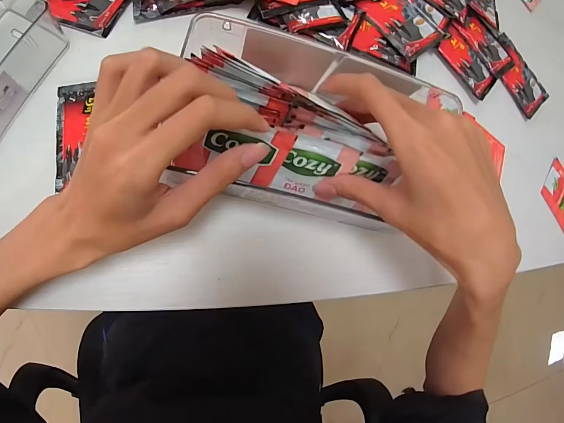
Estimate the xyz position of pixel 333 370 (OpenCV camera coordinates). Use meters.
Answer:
(0.177, 0.516, 1.118)

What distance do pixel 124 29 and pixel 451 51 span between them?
33.8 centimetres

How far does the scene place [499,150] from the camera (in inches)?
14.01

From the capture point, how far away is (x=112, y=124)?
0.538 ft

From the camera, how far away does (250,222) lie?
0.961 ft

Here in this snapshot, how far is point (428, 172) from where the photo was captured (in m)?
0.196

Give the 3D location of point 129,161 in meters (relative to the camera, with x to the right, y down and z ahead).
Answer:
(-0.071, -0.024, 0.161)

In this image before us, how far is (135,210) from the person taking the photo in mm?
184

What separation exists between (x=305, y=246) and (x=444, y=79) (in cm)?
23.9

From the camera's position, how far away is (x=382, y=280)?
1.034ft

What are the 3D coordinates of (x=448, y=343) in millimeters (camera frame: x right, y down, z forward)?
(150, 114, 289)

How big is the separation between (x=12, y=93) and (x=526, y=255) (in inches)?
21.79

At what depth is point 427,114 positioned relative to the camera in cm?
19.8

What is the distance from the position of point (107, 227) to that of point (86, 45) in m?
0.193

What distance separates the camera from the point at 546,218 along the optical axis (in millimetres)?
379

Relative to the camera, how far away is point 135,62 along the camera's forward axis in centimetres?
16.2
